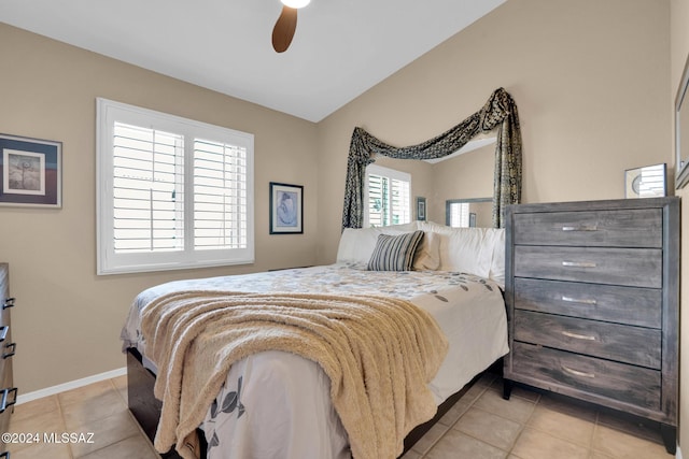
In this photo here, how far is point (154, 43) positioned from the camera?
246 cm

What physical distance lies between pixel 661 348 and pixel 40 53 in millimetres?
4163

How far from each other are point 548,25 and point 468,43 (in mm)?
607

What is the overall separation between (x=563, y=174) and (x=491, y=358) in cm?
140

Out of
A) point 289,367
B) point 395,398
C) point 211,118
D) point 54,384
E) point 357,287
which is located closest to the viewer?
point 289,367

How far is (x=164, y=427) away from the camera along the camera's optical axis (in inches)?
44.8

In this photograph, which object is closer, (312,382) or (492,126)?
(312,382)

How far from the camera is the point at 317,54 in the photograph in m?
2.86

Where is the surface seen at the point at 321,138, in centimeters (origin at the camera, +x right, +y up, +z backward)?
(-29, 113, -407)

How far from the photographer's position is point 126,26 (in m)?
2.27

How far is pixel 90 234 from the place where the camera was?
2.46m

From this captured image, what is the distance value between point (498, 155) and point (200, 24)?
7.89ft

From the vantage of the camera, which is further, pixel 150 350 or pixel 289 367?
pixel 150 350

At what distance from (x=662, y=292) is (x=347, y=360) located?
1734 millimetres

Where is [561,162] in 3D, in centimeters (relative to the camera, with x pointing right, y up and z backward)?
(156, 48, -236)

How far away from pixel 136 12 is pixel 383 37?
72.2 inches

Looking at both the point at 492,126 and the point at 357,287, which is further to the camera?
the point at 492,126

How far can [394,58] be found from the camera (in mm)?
3127

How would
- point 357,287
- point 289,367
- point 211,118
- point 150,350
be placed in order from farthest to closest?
point 211,118 > point 357,287 > point 150,350 > point 289,367

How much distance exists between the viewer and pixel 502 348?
2104 mm

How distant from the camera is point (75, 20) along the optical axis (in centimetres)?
218

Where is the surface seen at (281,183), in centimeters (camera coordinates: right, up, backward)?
(-71, 52, -369)

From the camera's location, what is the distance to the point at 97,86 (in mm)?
2480
